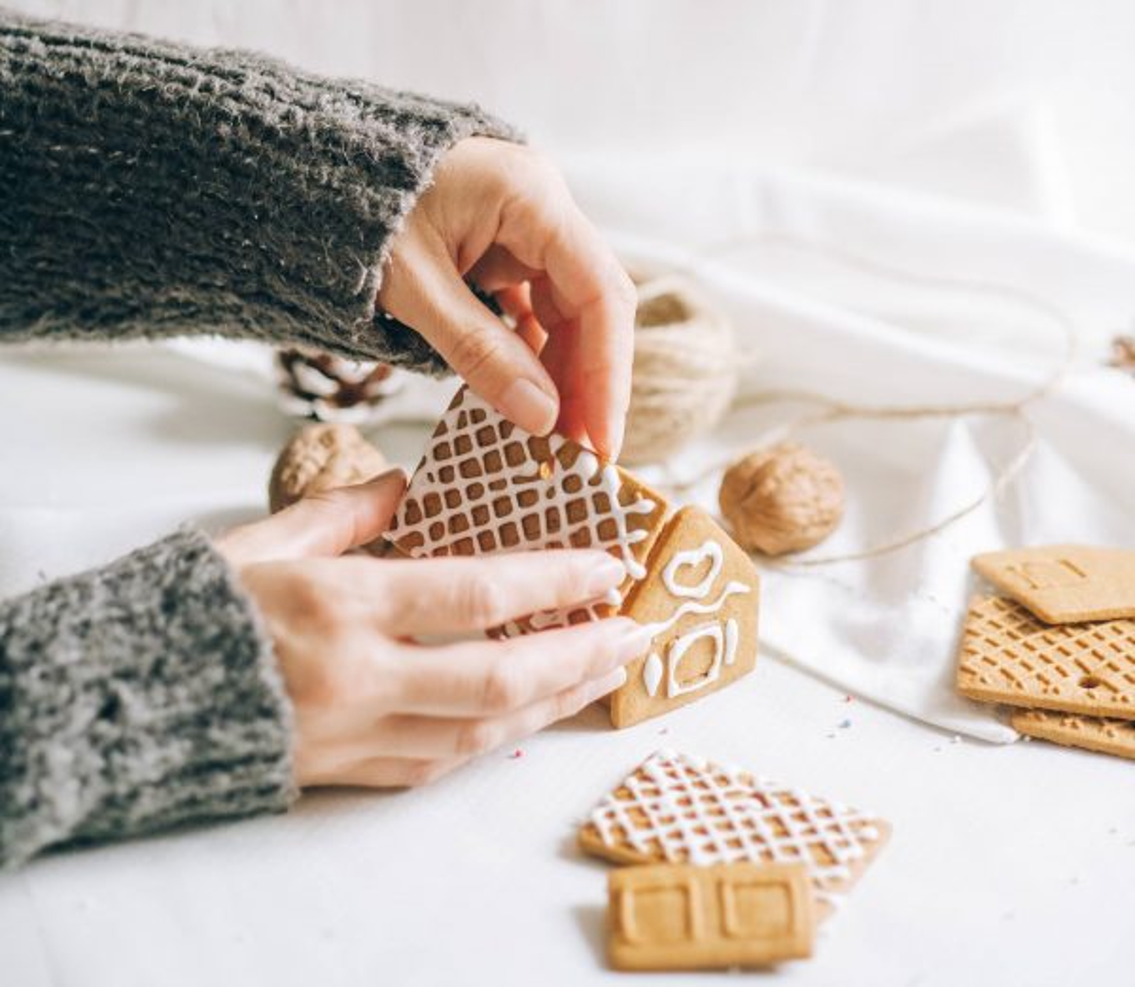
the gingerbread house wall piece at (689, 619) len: 5.5 centimeters.
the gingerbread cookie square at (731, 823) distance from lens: 52.9 centimeters.
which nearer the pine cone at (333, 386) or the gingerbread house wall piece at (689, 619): The gingerbread house wall piece.
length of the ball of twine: 6.1 centimeters.
